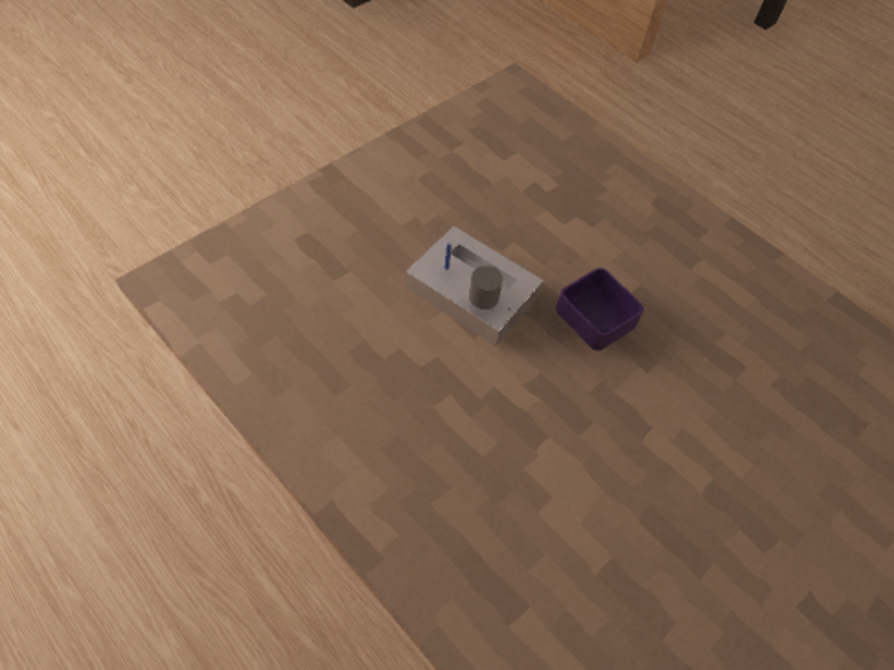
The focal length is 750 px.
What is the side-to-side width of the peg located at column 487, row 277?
About 1.8 in.
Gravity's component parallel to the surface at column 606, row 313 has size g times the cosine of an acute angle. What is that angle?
About 90 degrees.
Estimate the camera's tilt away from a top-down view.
About 34 degrees.
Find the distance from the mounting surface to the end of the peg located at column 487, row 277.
About 1.8 in.
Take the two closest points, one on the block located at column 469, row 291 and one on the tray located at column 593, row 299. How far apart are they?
About 1.2 in.
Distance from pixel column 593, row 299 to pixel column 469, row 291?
About 8.2 in.
